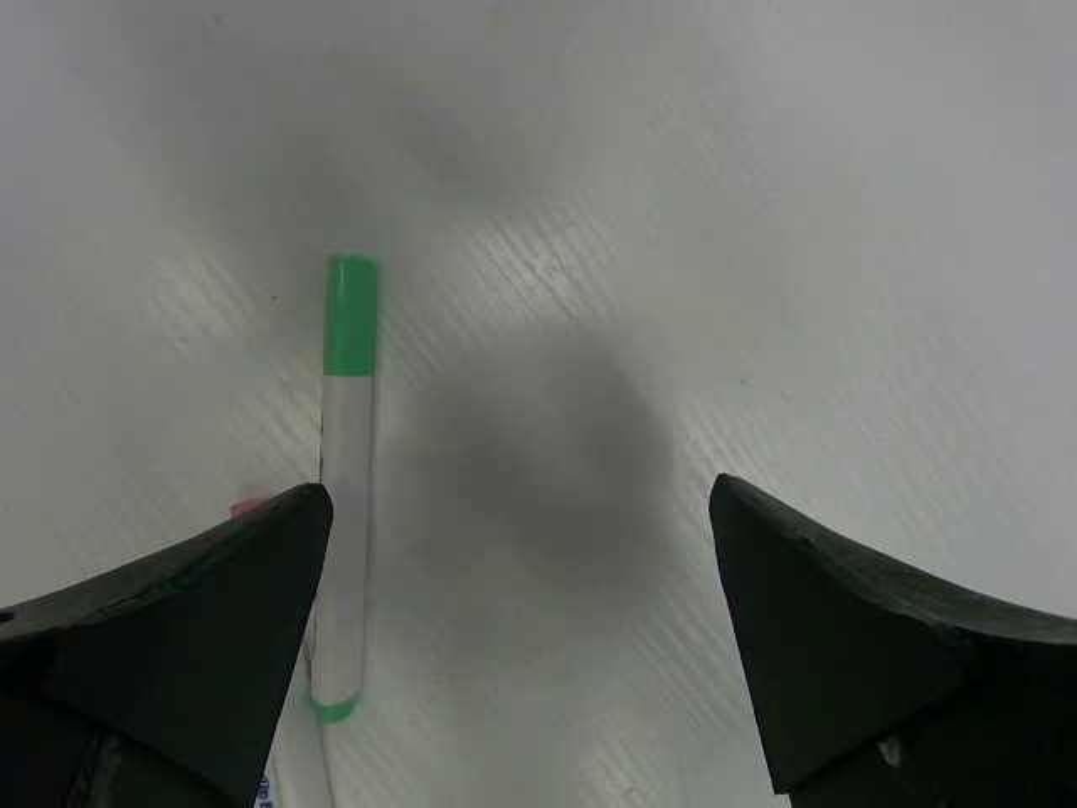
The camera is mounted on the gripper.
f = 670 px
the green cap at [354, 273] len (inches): 1.2
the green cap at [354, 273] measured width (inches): 0.5
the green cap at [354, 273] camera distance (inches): 6.6
